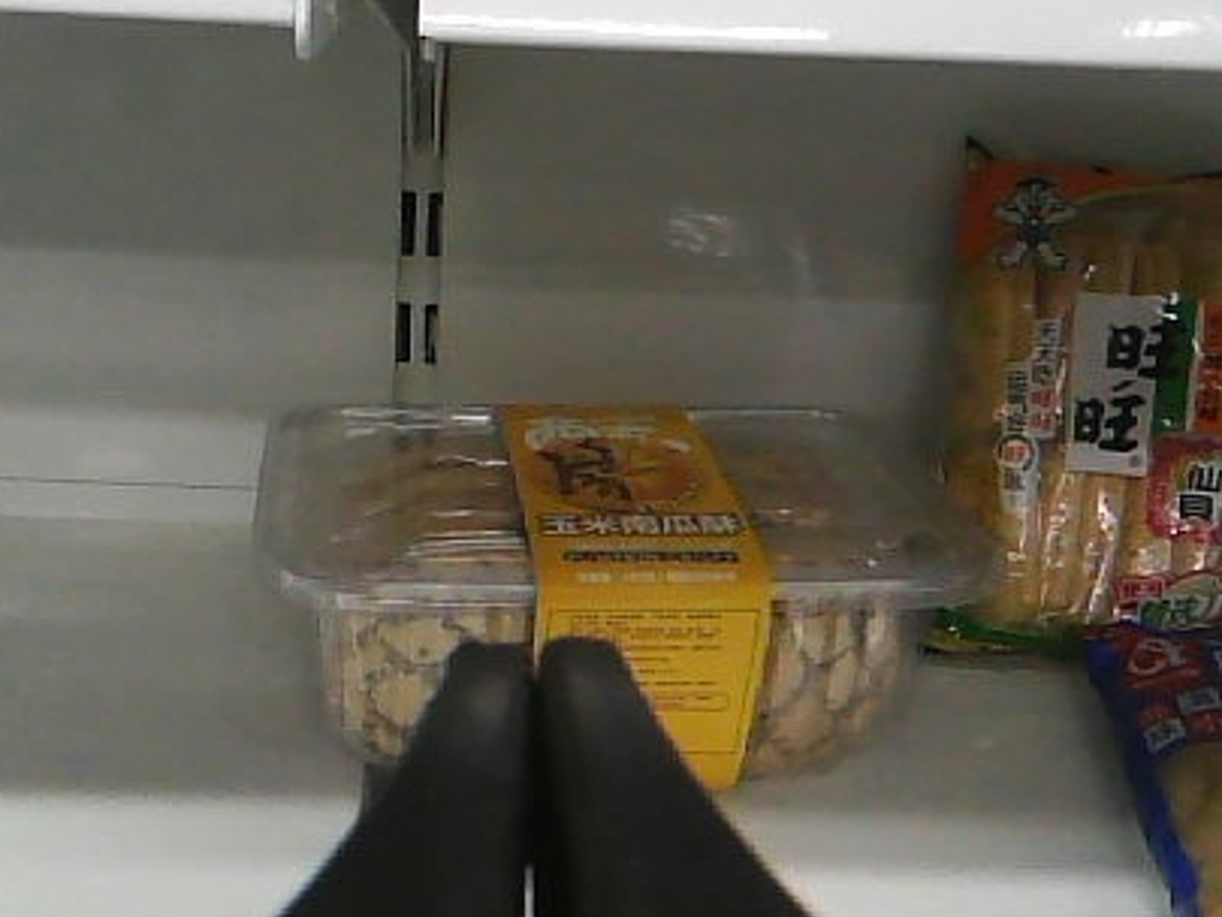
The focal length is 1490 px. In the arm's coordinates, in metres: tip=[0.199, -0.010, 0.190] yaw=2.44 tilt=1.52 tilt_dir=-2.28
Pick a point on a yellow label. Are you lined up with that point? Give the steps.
Yellow label: pixel (650, 562)
Spot straight below the gripper: below the image
Gap right in the image ≈ 0.050 m
Gap up in the image ≈ 0.294 m
Image right, in the arm's axes = (cos(yaw), sin(yaw)) = (cos(2.44), sin(2.44)) = (-0.764, 0.645)
Image up, in the arm's axes = (-sin(yaw), cos(yaw)) = (-0.645, -0.764)
Move = gap right × image right + gap up × image up = 0.050 × (-0.764, 0.645) + 0.294 × (-0.645, -0.764) = (-0.228, -0.192) m
Target = tip + move = (0.199, -0.010) + (-0.228, -0.192) = (-0.029, -0.202) m
Distance to move = √((-0.228)² + (-0.192)²) = 0.298 m
Lined up (within 0.02 m)? 0.298 ≥ 0.02, so no
